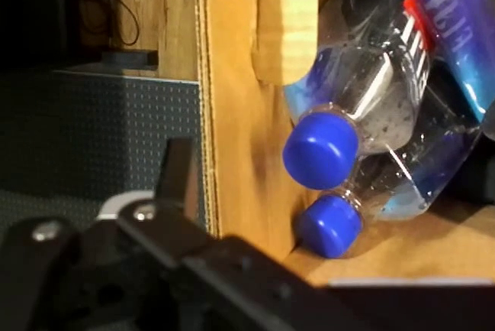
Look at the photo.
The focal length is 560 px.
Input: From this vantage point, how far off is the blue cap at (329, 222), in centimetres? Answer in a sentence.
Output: I'd say 29.2 centimetres.
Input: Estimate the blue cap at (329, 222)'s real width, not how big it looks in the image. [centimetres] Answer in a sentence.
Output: That'd be about 3.3 centimetres.
